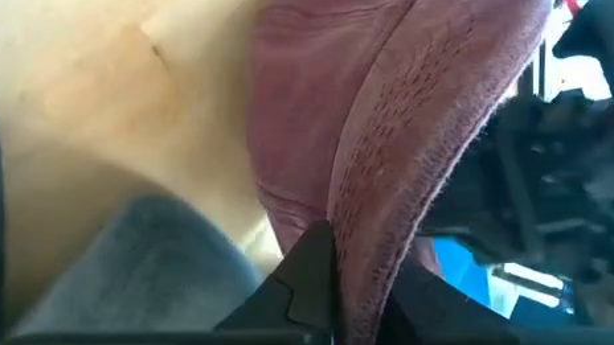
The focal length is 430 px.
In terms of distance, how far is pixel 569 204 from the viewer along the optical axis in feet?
0.43

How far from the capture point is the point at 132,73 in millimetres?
177

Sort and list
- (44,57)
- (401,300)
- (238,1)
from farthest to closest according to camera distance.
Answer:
(238,1), (44,57), (401,300)

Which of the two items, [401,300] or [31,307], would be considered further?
[31,307]

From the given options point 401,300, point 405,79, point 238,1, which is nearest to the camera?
point 401,300

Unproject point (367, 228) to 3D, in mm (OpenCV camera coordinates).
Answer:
(11, 10, 78)

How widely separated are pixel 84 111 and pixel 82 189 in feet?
0.10

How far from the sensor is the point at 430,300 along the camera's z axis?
0.07 metres

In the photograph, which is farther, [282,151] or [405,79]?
[282,151]

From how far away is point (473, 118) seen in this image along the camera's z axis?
0.233ft

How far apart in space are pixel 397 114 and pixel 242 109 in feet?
0.50

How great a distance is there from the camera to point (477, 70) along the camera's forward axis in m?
0.07

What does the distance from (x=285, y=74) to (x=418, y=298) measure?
12.6 cm

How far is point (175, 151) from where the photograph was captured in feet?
0.66

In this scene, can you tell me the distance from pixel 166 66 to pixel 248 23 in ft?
0.17

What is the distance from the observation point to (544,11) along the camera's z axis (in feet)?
0.25

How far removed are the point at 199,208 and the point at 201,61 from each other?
0.07 m

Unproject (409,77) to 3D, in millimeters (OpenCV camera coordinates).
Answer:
(21, -20, 89)

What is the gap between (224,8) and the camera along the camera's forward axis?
204mm

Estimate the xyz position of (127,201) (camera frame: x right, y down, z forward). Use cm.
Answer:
(-7.8, 1.3, 18.6)

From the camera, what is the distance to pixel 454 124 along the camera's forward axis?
0.07m

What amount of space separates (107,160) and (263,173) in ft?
0.21

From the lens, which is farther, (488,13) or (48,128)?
(48,128)
